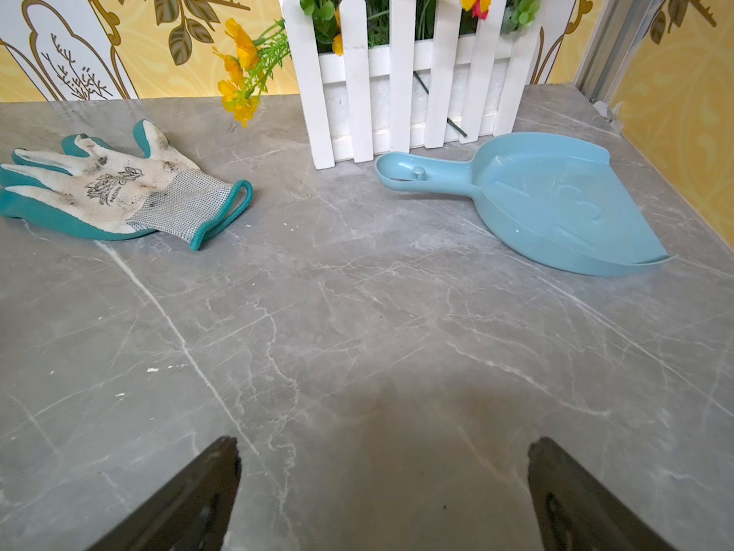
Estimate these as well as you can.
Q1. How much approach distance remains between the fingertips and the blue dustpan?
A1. 202 millimeters

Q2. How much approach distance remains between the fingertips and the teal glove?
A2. 191 millimeters

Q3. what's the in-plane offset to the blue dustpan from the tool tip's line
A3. right: 139 millimeters and up: 34 millimeters

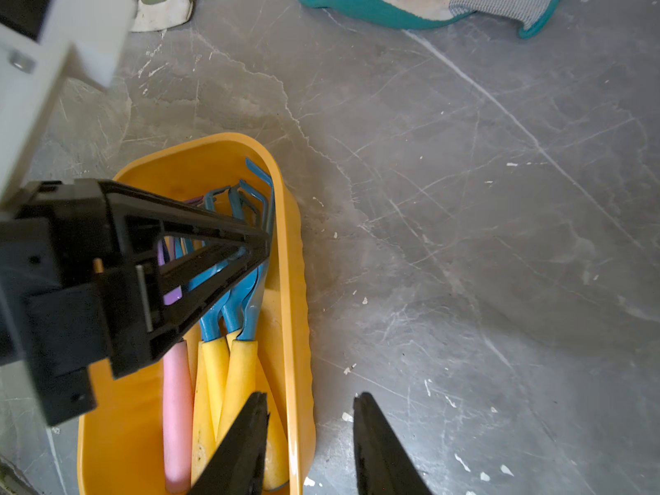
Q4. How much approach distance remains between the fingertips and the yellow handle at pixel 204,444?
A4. 57 millimeters

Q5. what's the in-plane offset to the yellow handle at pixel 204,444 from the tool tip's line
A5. left: 72 millimeters and down: 118 millimeters

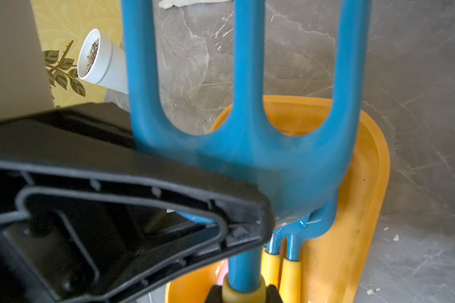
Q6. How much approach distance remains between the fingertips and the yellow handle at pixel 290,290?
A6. 69 millimeters

